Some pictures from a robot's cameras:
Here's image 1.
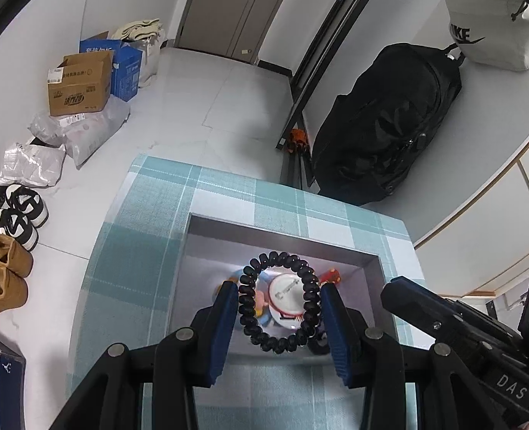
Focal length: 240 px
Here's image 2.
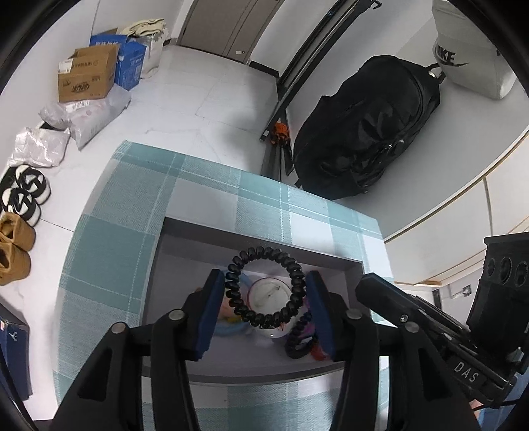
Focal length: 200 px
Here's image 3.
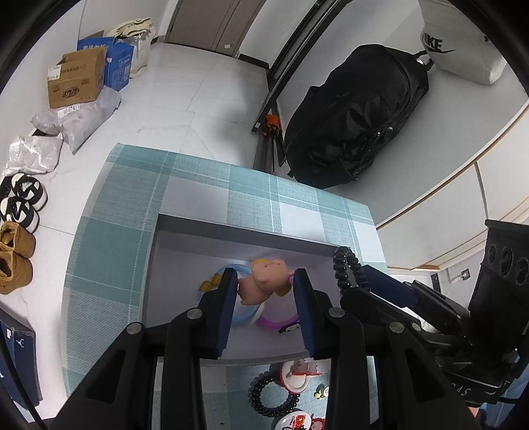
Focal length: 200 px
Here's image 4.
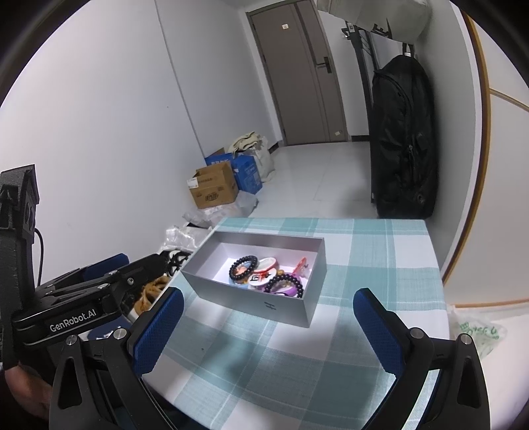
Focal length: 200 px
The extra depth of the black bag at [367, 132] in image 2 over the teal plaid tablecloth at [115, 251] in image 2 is 21.3 cm.
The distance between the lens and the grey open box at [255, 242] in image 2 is 14.7 cm.
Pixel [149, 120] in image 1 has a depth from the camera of 99.4 cm.
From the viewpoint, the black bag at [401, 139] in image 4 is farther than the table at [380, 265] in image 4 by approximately 7.4 cm.
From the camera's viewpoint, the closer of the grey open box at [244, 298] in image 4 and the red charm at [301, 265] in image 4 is the grey open box.
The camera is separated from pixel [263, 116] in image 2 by 123.0 cm.
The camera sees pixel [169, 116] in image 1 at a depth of 106.1 cm.
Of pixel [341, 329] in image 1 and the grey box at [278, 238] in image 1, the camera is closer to pixel [341, 329] in image 1.
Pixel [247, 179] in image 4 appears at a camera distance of 144.5 cm.
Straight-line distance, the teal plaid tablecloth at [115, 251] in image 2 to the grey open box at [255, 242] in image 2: 12.3 cm.
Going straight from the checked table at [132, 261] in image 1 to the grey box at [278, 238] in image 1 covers 13.4 cm.
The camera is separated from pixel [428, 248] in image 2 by 48.8 cm.
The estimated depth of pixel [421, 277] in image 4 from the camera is 21.9 cm.
